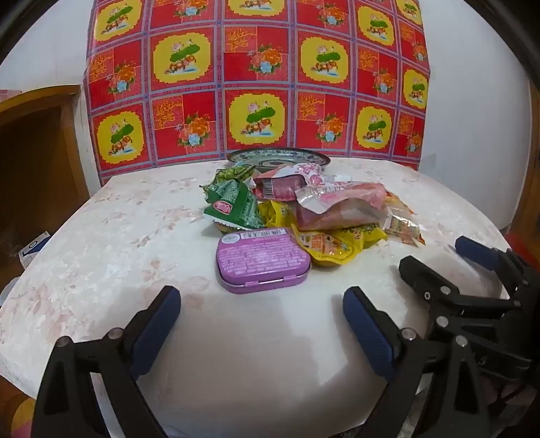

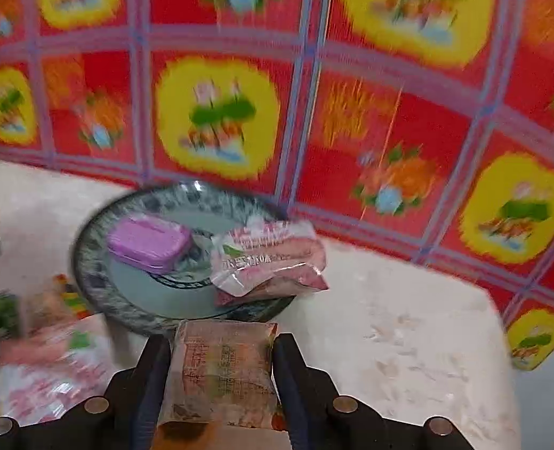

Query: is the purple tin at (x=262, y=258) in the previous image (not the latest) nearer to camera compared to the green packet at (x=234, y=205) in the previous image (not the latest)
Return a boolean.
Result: True
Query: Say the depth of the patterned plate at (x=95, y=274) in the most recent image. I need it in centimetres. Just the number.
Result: 19.9
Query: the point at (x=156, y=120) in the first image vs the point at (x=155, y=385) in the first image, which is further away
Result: point at (x=156, y=120) in the first image
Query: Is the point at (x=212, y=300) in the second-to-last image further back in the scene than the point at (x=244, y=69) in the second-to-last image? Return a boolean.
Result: False
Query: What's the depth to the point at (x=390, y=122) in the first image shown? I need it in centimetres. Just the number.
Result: 45.1
